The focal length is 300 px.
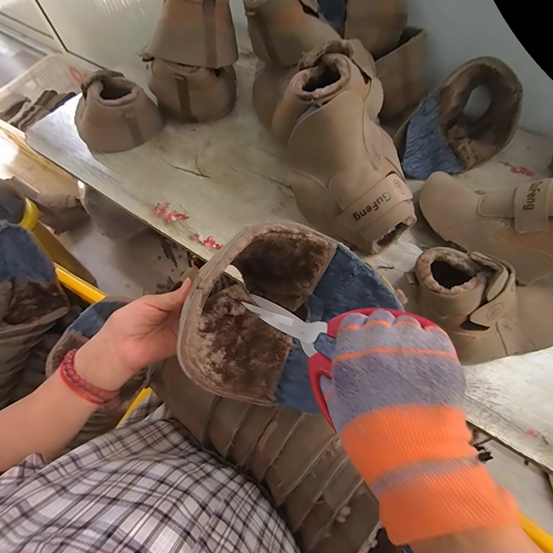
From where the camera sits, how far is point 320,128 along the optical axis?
379mm

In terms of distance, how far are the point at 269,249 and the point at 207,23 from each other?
1.416ft

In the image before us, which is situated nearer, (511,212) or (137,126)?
(511,212)

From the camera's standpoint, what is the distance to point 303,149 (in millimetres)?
404

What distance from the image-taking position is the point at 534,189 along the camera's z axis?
43.2 cm

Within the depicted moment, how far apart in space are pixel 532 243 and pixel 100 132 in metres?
0.757

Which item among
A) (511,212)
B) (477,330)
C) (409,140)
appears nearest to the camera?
(477,330)

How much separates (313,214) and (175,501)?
0.388 m

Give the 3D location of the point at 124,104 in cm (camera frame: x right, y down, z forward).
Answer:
(-27.2, -30.8, 53.3)

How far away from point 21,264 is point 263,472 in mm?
632

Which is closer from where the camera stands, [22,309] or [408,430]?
[408,430]

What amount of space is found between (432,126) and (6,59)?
2.499 m

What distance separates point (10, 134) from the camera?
133.0cm

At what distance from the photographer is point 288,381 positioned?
27.8 cm

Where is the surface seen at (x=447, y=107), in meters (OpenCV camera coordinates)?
(0.318, -0.314, 0.553)

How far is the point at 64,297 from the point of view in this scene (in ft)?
2.245

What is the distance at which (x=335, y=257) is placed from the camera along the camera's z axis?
0.293 metres

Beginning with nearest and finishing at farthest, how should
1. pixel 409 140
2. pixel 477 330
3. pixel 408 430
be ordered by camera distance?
pixel 408 430
pixel 477 330
pixel 409 140

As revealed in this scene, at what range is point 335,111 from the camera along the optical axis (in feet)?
1.204

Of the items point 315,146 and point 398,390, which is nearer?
point 398,390

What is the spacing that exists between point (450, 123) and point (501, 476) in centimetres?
90.7

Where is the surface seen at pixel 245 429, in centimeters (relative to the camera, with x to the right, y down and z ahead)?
(-3.5, 17.1, 33.2)

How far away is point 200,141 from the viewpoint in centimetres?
63.0
